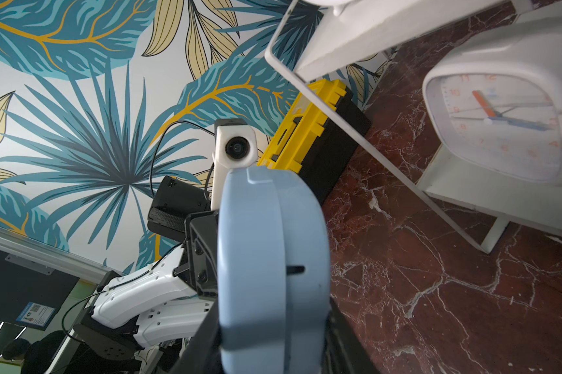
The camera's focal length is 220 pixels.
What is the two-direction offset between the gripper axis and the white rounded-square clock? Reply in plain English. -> That's 14.3 centimeters to the right and 7.5 centimeters up.
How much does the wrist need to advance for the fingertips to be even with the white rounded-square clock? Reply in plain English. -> 8.3 centimeters or so.
